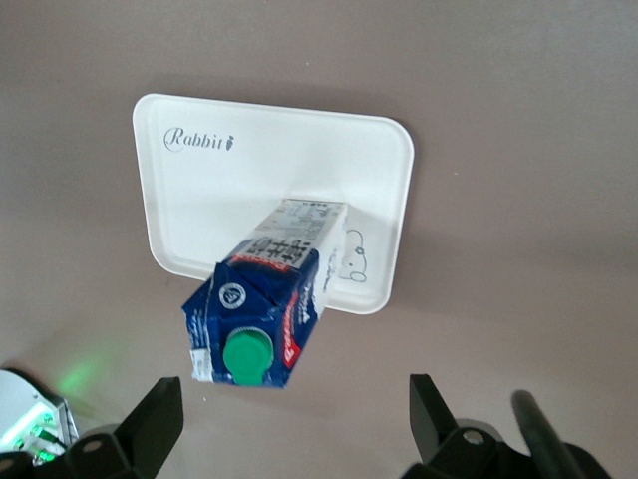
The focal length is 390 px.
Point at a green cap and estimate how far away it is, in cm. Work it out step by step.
Position in the image: (249, 354)
Opposite edges: (224, 359), (272, 355)
Apparent size = √((272 − 224)² + (359 − 355)²) = 48 px
True size ≈ 3.2 cm
Depth = focal length × true size / apparent size = 390 × 3.2 / 48 = 26.0 cm
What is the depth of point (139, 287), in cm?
54.3
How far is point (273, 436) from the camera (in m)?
0.598
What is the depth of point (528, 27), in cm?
30.5
